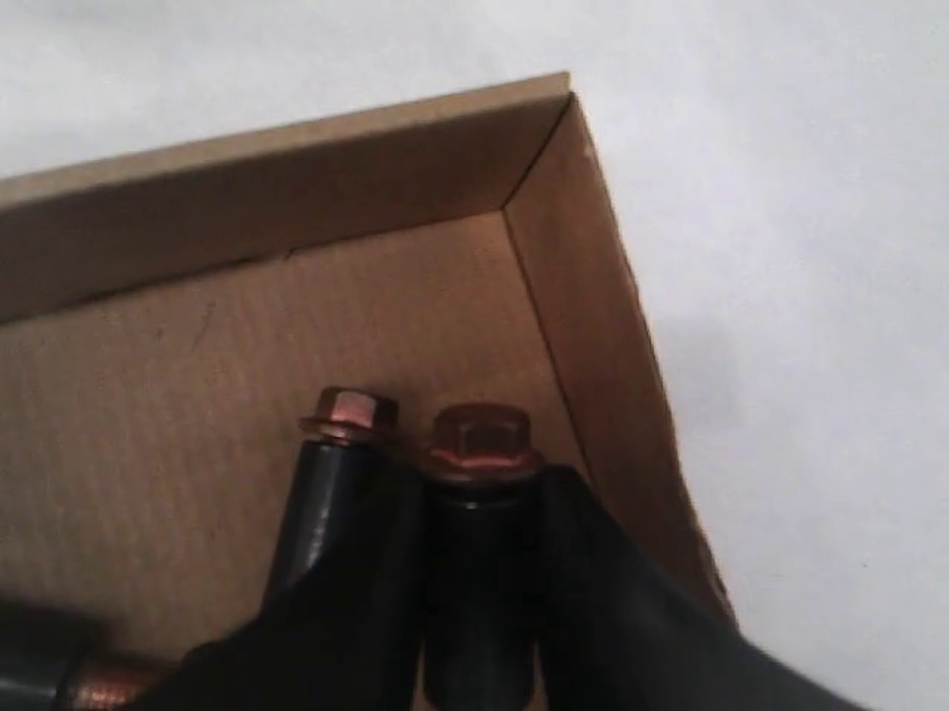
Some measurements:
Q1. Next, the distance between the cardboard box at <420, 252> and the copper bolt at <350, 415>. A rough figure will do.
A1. about 5cm

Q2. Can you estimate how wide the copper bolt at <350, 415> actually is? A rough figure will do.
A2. about 1cm

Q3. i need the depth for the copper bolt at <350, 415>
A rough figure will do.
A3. about 14cm

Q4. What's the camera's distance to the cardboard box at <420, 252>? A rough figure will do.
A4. about 17cm

